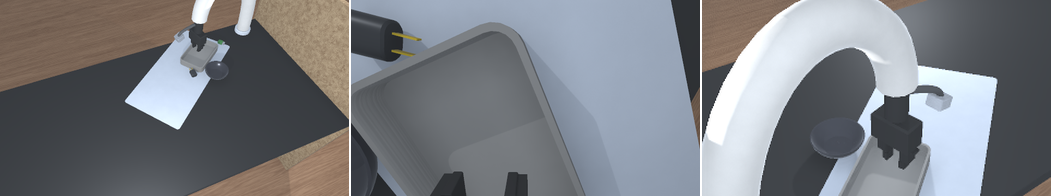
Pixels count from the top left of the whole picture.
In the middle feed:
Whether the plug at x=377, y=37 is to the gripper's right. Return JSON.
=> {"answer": false}
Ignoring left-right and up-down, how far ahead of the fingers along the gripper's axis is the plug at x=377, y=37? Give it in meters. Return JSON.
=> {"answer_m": 0.036}
